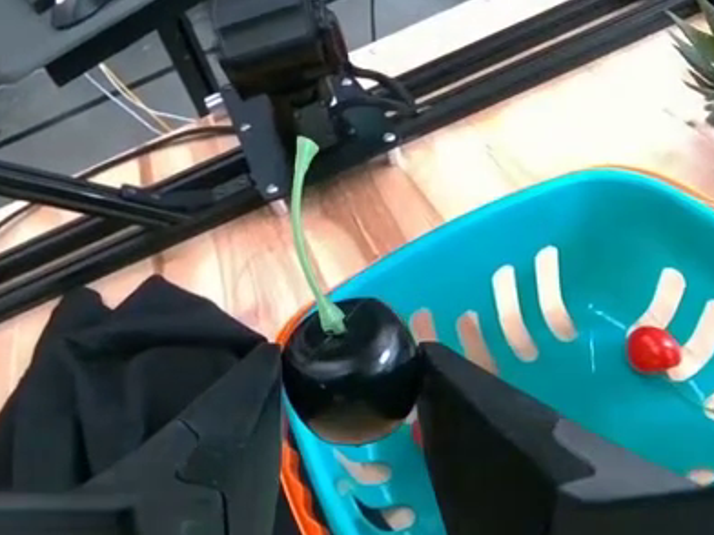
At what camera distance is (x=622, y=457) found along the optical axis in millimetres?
67

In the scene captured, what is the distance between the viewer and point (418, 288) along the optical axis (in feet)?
1.032

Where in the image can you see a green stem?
[305,246]

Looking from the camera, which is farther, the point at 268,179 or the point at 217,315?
the point at 268,179

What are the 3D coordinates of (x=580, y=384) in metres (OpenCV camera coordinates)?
(0.122, 0.065, 0.341)

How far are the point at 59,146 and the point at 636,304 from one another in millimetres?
2731

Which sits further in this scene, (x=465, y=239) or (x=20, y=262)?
(x=20, y=262)

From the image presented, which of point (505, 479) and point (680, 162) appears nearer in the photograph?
point (505, 479)

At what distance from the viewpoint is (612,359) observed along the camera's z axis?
345 millimetres

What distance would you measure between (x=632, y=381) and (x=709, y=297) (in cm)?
5.9

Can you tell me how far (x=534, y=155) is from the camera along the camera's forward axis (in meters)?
0.478

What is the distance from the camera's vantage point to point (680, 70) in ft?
1.648

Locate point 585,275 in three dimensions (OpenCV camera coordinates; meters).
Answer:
(0.128, 0.005, 0.349)

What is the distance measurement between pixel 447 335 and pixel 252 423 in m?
0.282

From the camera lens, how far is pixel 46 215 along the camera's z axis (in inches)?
22.70

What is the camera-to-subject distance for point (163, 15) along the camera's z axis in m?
0.828

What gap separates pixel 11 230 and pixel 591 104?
0.557m

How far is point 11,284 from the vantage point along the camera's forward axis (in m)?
0.494
